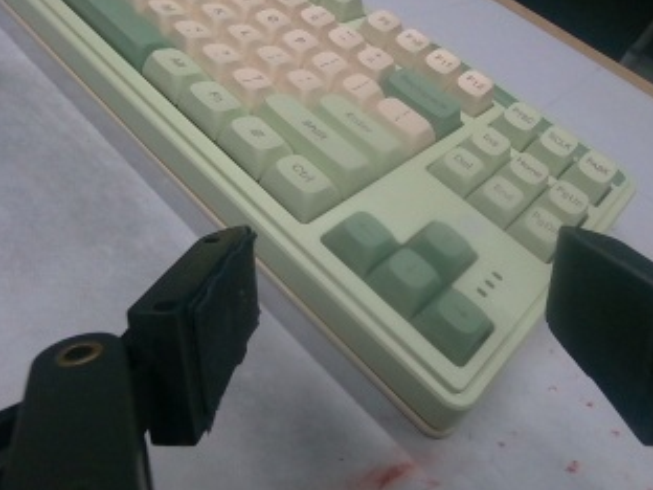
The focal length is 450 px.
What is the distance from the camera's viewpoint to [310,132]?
0.533 feet

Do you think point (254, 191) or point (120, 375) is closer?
point (120, 375)

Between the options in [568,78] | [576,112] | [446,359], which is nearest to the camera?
[446,359]

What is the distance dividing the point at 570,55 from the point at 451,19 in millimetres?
105

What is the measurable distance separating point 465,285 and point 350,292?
38 mm

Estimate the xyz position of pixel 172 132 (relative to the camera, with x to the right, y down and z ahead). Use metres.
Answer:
(-0.054, -0.039, 0.163)

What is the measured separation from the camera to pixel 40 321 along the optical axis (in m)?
0.131

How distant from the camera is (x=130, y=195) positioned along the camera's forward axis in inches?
6.51

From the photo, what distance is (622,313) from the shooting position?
73 mm

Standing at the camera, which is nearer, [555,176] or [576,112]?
[555,176]

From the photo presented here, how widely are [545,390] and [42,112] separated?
0.700 ft

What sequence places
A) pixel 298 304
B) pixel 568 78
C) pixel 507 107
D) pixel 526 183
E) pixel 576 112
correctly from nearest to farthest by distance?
pixel 298 304 → pixel 526 183 → pixel 507 107 → pixel 576 112 → pixel 568 78

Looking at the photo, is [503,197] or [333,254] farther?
[503,197]

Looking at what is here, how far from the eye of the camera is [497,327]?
0.134 m

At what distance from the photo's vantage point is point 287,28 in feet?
0.675

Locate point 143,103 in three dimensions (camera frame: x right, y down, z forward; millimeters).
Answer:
(-66, -52, 169)

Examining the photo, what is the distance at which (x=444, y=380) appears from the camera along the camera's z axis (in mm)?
122

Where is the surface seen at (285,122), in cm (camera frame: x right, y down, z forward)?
(-1.4, -4.4, 16.4)

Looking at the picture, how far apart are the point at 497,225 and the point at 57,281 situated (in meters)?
0.144

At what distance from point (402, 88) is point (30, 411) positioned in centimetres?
17.1

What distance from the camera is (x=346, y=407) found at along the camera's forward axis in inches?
5.25

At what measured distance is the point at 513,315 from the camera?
0.453 ft

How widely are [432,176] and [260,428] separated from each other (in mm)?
106
